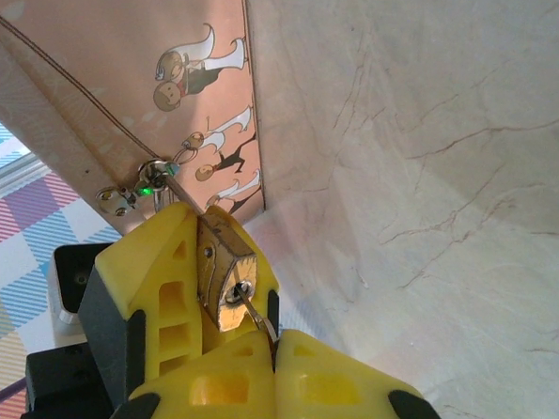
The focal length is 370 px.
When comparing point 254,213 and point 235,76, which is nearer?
point 235,76

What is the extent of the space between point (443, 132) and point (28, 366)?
0.17 m

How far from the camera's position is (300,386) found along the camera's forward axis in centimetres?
6.8

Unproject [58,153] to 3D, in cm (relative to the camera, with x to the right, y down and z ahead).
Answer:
(-7.7, -1.9, 12.5)

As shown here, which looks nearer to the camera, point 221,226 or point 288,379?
point 288,379

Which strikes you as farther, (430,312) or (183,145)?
(183,145)

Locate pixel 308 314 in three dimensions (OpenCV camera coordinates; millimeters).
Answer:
(29, 103, 364)

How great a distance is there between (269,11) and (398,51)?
0.06 meters

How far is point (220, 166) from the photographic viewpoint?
192 millimetres

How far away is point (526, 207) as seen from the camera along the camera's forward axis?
0.08 metres

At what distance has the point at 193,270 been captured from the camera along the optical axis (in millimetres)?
120

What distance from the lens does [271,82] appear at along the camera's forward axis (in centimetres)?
14.6

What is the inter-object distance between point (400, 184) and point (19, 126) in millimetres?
117

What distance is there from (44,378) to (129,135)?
0.319 feet

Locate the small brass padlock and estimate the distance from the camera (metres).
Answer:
[226, 269], 0.108 metres

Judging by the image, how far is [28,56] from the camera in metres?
0.10

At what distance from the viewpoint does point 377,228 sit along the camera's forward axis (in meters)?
0.14

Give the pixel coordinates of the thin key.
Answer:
[268, 327]

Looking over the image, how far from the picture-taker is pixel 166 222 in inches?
4.80
